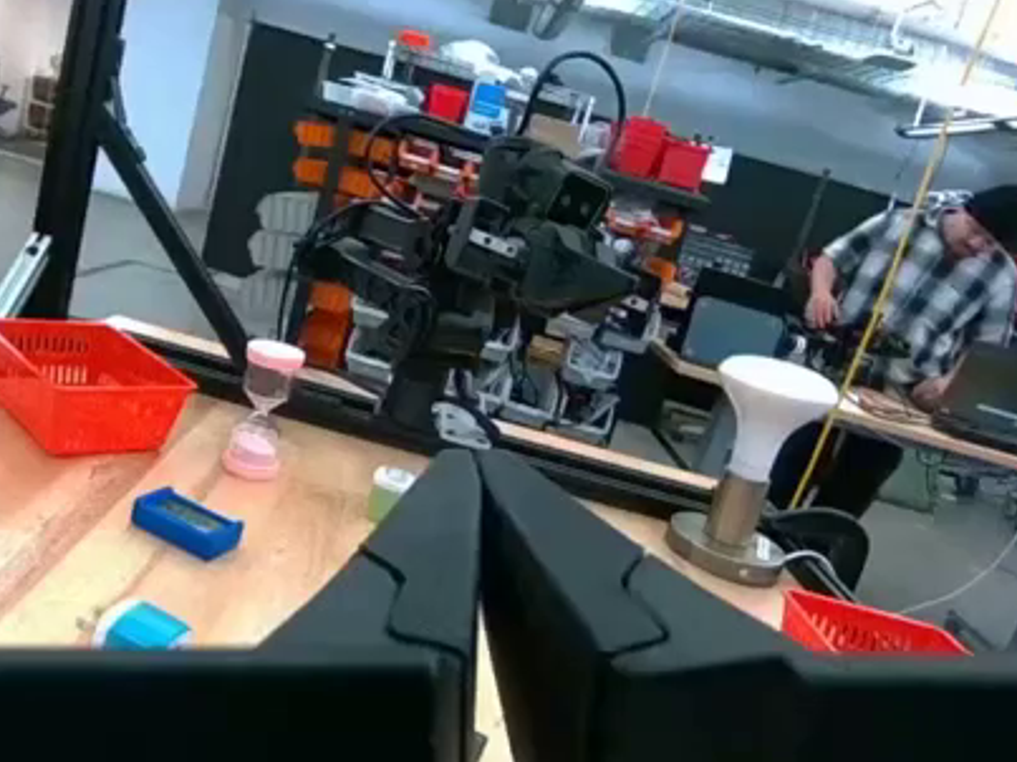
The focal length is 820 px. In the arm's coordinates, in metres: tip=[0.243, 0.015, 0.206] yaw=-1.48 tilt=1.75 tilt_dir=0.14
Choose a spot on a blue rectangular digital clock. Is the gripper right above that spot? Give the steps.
Blue rectangular digital clock: at (167, 513)
Going straight down, the gripper lands: below the image
Gap right in the image ~ -0.105 m
Gap up in the image ~ 0.371 m
Image right, in the arm's axes = (cos(yaw), sin(yaw)) = (cos(-1.48), sin(-1.48)) = (0.091, -0.996)
Image up, in the arm's axes = (-sin(yaw), cos(yaw)) = (0.996, 0.091)
Move = gap right * image right + gap up * image up = -0.105 * (0.091, -0.996) + 0.371 * (0.996, 0.091) = (0.360, 0.138) m
Target = tip + move = (0.243, 0.015) + (0.360, 0.138) = (0.603, 0.153) m
Length of the move = sqrt(0.360**2 + 0.138**2) = 0.386 m
Lined up (within 0.02 m)? 0.386 >= 0.02, so no
